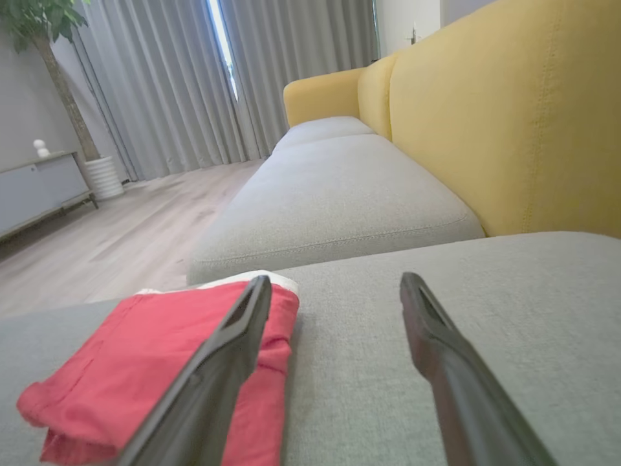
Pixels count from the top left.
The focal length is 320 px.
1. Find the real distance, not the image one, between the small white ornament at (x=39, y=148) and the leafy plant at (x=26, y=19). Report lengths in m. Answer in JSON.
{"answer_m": 1.00}
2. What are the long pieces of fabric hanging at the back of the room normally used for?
Covering a window
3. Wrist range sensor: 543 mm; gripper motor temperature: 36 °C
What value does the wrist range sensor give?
The wrist range sensor reads 543 mm.
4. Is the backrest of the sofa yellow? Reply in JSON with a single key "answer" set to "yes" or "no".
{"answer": "yes"}
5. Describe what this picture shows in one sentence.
A gripper's two dark fingers reach over a grey seat with a folded red cloth on it, in a living room with a yellow-backed sofa, grey curtains and a potted plant.
